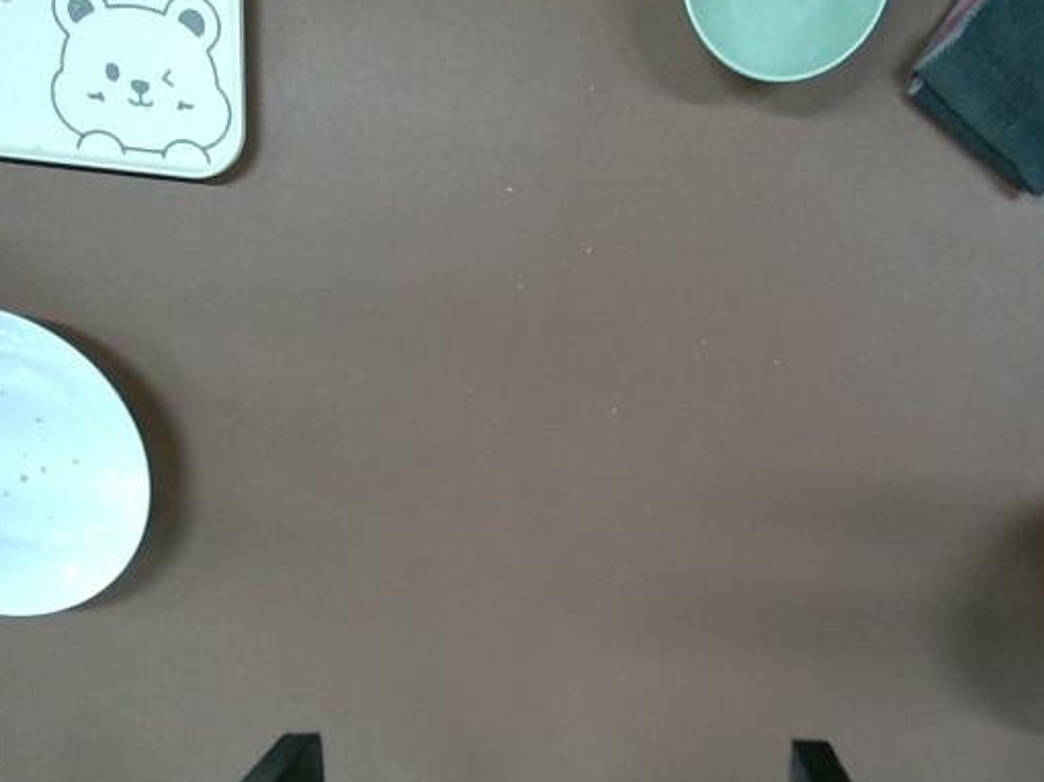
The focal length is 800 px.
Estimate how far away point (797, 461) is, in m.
0.57
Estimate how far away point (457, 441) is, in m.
0.57
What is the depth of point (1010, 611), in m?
0.60
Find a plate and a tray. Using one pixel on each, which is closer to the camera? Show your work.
Plate: pixel (52, 471), depth ≈ 57.6 cm
Tray: pixel (99, 72), depth ≈ 50.8 cm
Comparison: 50.8 < 57.6
Closer to the camera: tray
